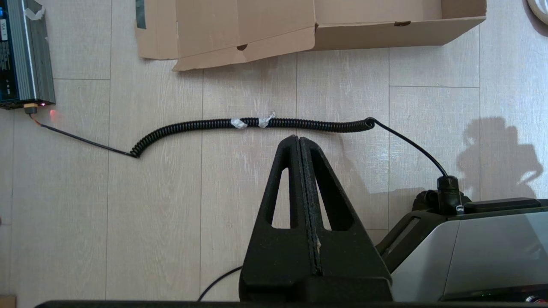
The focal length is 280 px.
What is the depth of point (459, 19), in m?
0.504
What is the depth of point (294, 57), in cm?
63.0
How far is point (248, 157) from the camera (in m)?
0.626
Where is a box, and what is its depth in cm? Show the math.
Pixel: (212, 33)
Endpoints: (135, 35), (460, 35)
Apparent span = 460 - 135 = 325 px
Real span ≈ 70.5 cm
Distance = focal length * real span / apparent span = 280 * 70.5 / 325 = 60.7 cm
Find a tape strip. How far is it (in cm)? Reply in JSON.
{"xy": [238, 124], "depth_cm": 60.9}
